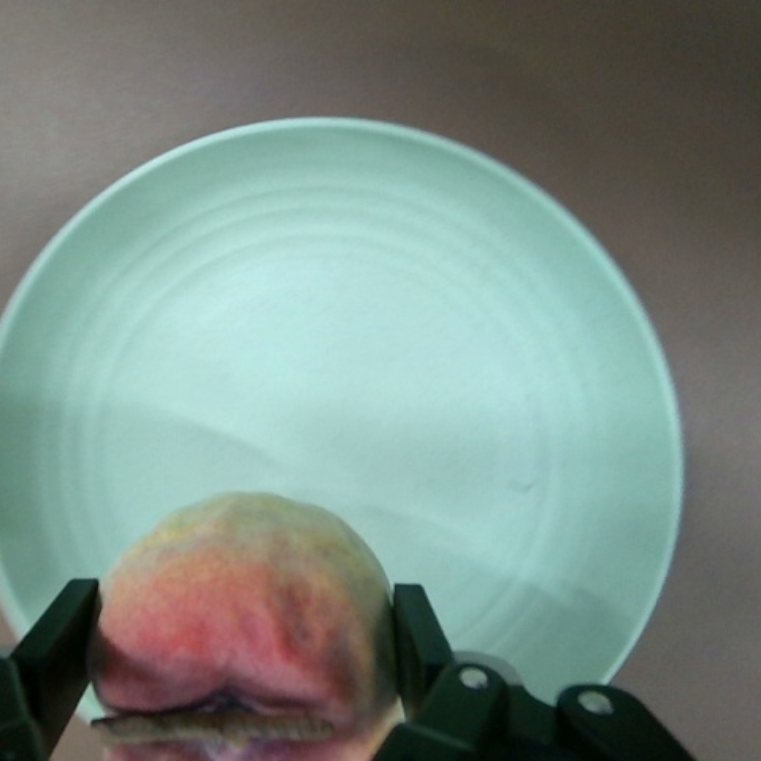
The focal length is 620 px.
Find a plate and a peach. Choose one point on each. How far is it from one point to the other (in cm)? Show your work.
Plate: pixel (341, 316), depth ≈ 20.8 cm
Peach: pixel (246, 617), depth ≈ 12.8 cm
Gap across the image ≈ 7.6 cm
Depth gap = 20.8 − 12.8 = 8.0 cm
Distance = √(gap across the image² + depth gap²) = √(7.6² + 8.0²) = 11.0 cm
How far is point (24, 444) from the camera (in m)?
0.21
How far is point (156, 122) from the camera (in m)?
0.21
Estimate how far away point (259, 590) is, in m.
0.13
